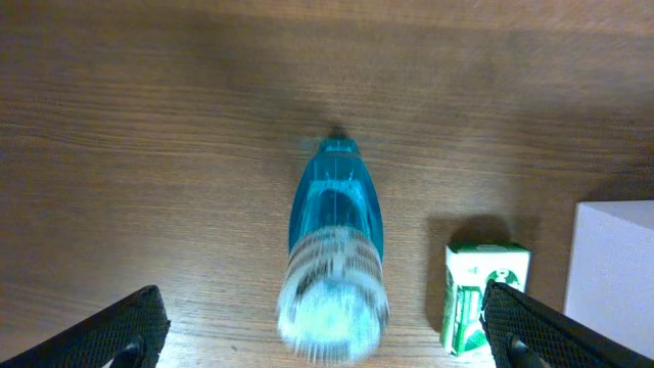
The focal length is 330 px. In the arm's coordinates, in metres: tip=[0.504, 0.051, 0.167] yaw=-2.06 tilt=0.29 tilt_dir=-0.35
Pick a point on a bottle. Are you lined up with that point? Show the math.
Bottle: at (332, 303)
Going straight down, the gripper lands at: (325, 302)
Offset right in the image ≈ 0.002 m
Offset up in the image ≈ 0.002 m
Image right, in the arm's axes = (cos(yaw), sin(yaw)) = (cos(-2.06), sin(-2.06)) = (-0.470, -0.883)
Image up, in the arm's axes = (-sin(yaw), cos(yaw)) = (0.883, -0.470)
Move = offset right × image right + offset up × image up = 0.002 × (-0.470, -0.883) + 0.002 × (0.883, -0.470) = (0.001, -0.003) m
Goal = tip + move = (0.504, 0.051) + (0.001, -0.003) = (0.505, 0.048) m
Distance to move = √(0.001² + (-0.003)²) = 0.003 m
Lined up (within 0.02 m)? 0.003 < 0.02, so yes
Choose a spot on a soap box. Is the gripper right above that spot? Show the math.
Soap box: at (480, 262)
Going straight down, the gripper lands at: (325, 302)
Offset right in the image ≈ 0.106 m
Offset up in the image ≈ -0.044 m, ignoring height (the point only appears above the landing spot because of the viewpoint)
Image right, in the arm's axes = (cos(yaw), sin(yaw)) = (cos(-2.06), sin(-2.06)) = (-0.470, -0.883)
Image up, in the arm's axes = (-sin(yaw), cos(yaw)) = (0.883, -0.470)
Move = offset right × image right + offset up × image up = 0.106 × (-0.470, -0.883) + (-0.044) × (0.883, -0.470) = (-0.089, -0.073) m
Goal = tip + move = (0.504, 0.051) + (-0.089, -0.073) = (0.415, -0.022) m
Distance to move = √((-0.089)² + (-0.073)²) = 0.115 m
Lined up (within 0.02 m)? 0.115 ≥ 0.02, so no
